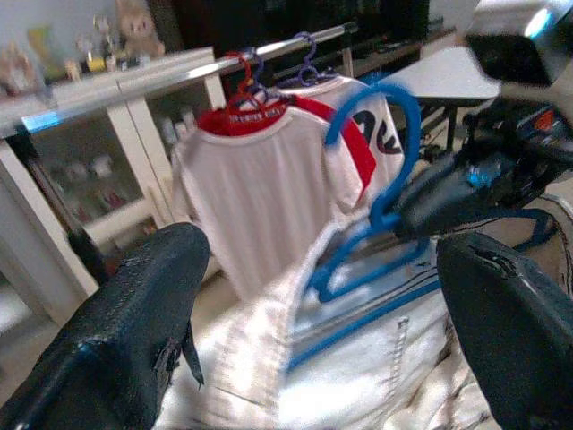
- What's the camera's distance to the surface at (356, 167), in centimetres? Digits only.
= 74.7
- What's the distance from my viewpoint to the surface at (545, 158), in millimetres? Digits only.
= 189
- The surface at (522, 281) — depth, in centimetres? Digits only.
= 7.1
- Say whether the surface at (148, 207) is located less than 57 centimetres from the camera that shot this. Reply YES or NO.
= NO
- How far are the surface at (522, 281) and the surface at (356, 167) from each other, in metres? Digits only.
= 0.692
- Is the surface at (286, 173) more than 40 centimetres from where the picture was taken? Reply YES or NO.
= YES
